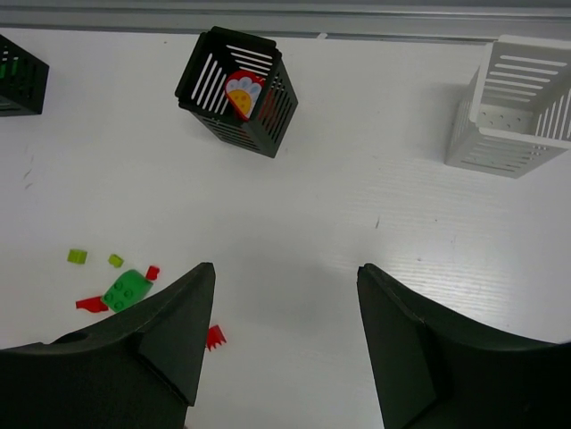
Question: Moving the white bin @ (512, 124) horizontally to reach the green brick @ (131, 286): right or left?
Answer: Left

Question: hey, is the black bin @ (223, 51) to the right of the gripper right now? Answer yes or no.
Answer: No

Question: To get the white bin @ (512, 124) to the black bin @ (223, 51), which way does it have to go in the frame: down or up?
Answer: Up

